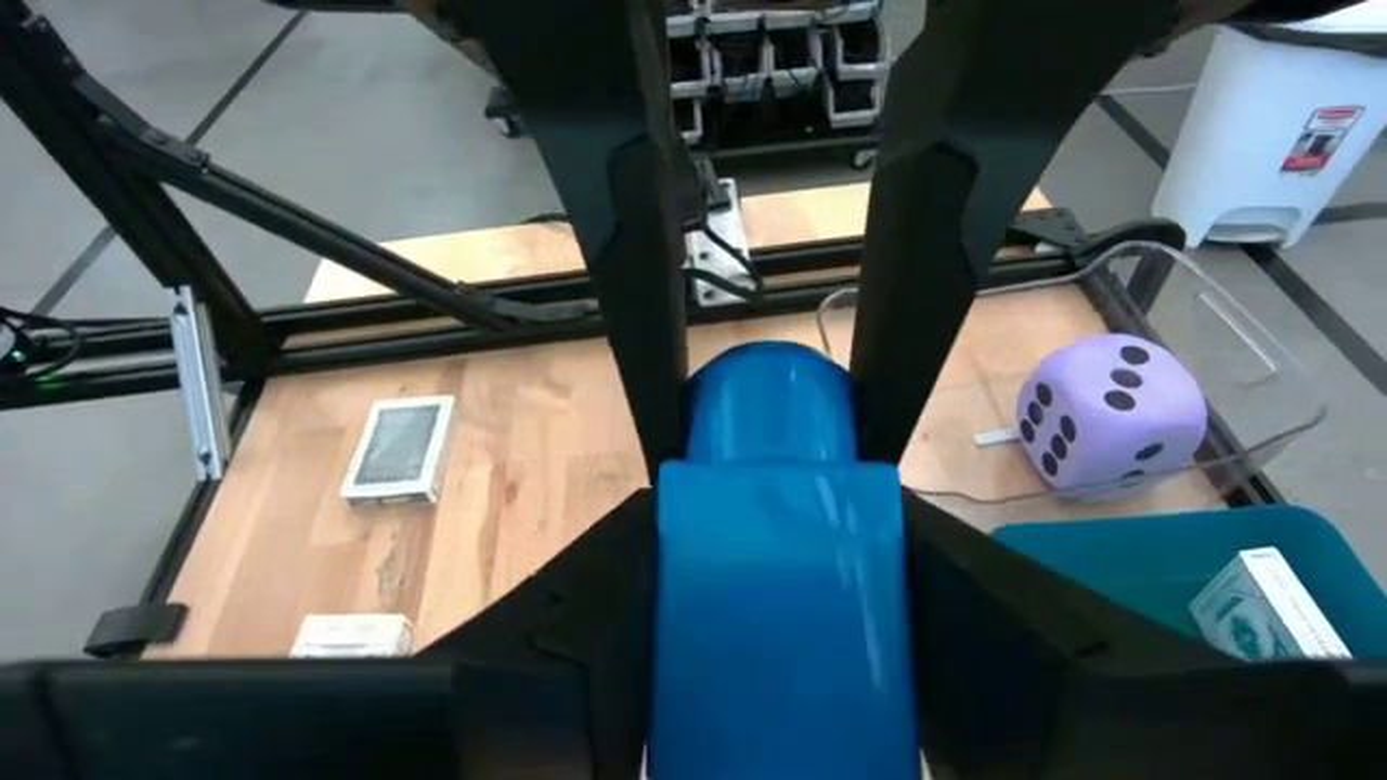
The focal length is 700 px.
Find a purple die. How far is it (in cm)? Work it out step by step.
Position in the image: (1110, 401)
Endpoints: (1079, 341), (1141, 486)
Span in the image = √((1141 - 1079)² + (486 - 341)²) = 158 px
Physical span ≈ 9.9 cm
Distance from the camera = focal length × physical span / span in the image = 700 × 9.9 / 158 = 43.9 cm
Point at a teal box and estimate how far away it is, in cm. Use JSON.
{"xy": [1149, 560], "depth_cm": 39.9}
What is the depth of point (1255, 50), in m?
1.530
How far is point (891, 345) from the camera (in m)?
0.097
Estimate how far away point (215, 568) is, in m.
0.491
